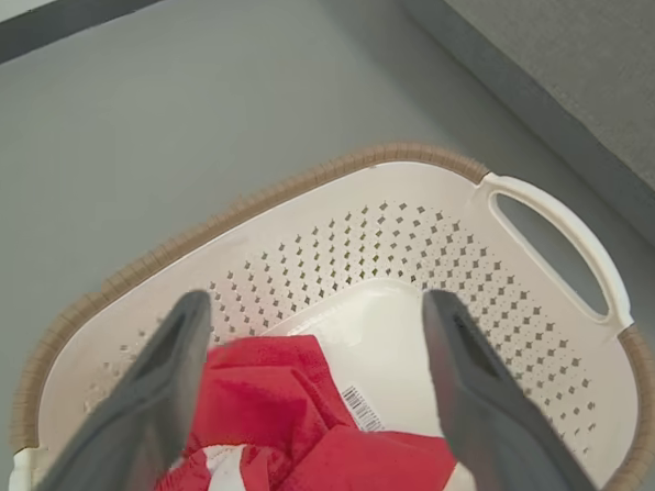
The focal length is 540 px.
Seen from the camera, point (532, 305) lies at a depth of 0.334m.
Depth comparison of point (324, 259) and point (279, 430): the farther is point (324, 259).
Looking through the camera, point (258, 119) is about 0.514m away.
